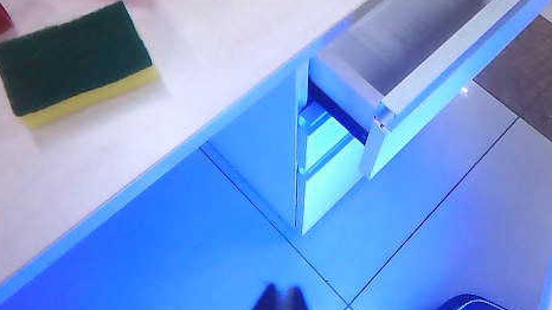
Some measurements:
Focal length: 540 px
Input: Do I correct left or right to get aligned with the cleaning sponge?
Output: Left
Input: how far ahead of the gripper tips is the cleaning sponge along its axis
Output: 11.9 inches
